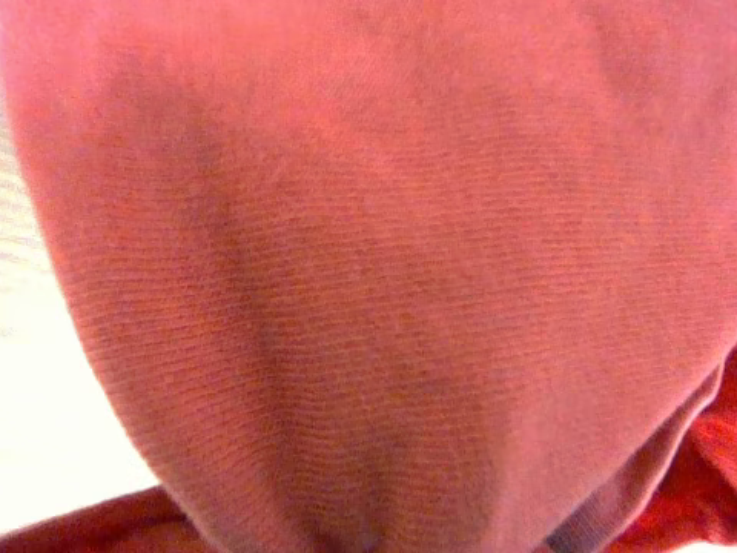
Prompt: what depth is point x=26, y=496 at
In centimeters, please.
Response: around 22cm

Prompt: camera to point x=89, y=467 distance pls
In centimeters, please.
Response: around 21cm

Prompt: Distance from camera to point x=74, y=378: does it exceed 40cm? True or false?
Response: false

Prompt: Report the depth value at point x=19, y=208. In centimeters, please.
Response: around 16cm

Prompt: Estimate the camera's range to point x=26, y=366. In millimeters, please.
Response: around 189mm

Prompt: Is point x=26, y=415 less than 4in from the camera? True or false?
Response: false

